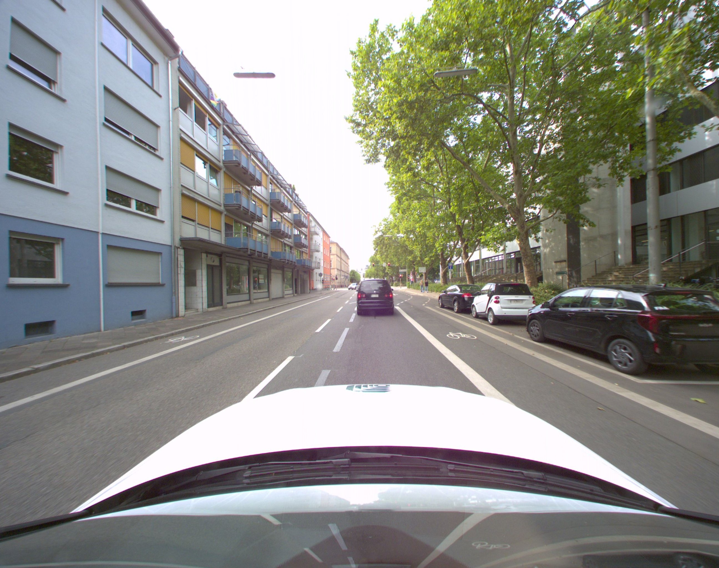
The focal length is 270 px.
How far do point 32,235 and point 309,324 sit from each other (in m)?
8.11

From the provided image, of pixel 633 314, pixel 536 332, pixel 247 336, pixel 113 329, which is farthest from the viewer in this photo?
pixel 113 329

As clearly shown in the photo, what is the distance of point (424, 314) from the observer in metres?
12.7

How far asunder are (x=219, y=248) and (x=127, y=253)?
541cm

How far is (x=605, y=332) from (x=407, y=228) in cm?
3057

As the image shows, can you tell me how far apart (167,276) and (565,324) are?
1480 centimetres

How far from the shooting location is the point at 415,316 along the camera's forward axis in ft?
39.9

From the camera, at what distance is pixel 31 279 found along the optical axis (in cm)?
740

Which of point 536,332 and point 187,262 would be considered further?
point 187,262

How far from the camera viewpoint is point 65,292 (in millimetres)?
8122

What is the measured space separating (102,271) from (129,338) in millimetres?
2896

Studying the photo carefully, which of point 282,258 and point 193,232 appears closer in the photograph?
point 193,232

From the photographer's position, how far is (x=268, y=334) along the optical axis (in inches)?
334

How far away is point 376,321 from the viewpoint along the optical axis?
1058 cm

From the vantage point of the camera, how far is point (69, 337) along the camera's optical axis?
8078 millimetres

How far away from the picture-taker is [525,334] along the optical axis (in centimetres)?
772

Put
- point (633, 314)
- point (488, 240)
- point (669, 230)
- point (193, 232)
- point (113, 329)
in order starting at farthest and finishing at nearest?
point (669, 230) → point (488, 240) → point (193, 232) → point (113, 329) → point (633, 314)

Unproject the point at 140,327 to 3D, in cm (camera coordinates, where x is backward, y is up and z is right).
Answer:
(-997, -165, -829)

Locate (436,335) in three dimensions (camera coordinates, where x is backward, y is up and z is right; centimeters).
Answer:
(-767, -149, 206)

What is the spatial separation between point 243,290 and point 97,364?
1546cm

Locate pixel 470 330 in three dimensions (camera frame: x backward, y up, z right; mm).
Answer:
(-8445, -1484, 3335)

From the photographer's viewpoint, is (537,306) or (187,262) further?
(187,262)

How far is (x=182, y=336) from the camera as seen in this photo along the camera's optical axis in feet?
29.8
